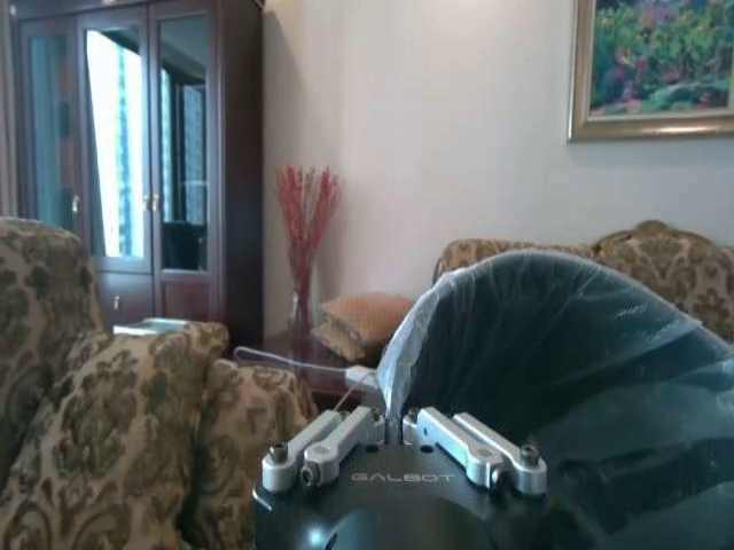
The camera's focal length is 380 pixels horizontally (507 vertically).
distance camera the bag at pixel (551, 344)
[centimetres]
25.6 cm from the camera.
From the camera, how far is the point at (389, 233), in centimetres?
Around 225.1 cm.
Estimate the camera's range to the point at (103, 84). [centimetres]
Somewhere near 226.1 cm.
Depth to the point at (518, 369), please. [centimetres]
Close to 26.0 cm.
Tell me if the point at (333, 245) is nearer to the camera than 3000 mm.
Yes
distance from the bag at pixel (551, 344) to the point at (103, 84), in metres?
Around 2.819 m.
